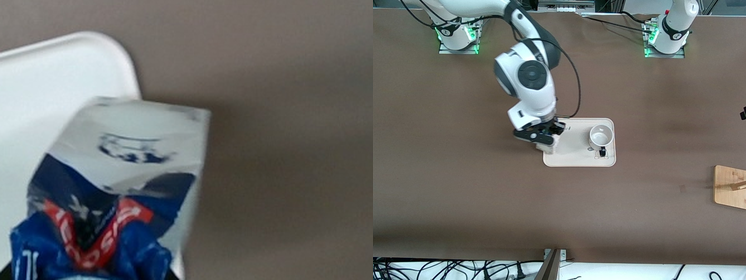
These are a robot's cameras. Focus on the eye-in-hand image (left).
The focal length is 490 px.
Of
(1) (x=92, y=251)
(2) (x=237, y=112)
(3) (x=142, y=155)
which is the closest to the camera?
(1) (x=92, y=251)

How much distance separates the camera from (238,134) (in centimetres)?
36.9

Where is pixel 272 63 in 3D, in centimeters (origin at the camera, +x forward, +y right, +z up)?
(35.9, 6.2, 5.6)

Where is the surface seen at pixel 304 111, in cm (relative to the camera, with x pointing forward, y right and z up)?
(36.9, 8.5, 2.2)

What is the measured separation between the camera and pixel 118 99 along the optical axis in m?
0.345

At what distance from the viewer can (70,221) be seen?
0.136 meters

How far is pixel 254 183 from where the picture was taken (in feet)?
1.243

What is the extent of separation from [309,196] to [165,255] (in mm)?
270

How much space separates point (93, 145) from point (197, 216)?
0.198 metres

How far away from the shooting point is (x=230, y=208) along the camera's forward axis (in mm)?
382

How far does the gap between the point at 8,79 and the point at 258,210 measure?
21.1 centimetres

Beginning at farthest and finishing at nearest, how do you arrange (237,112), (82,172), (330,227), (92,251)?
(330,227), (237,112), (82,172), (92,251)

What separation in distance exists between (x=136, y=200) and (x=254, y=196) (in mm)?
247

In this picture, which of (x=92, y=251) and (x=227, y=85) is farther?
(x=227, y=85)

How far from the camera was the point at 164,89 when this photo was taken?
35.7 cm

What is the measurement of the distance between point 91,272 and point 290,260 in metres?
0.294

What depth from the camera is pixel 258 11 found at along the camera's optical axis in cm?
34.9

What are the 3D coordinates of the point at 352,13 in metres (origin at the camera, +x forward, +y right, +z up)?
(0.355, 0.117, 0.091)

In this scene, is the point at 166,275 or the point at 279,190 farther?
the point at 279,190

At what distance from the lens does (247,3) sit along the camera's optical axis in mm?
347

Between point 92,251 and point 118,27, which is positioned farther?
point 118,27

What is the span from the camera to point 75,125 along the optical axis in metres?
0.222
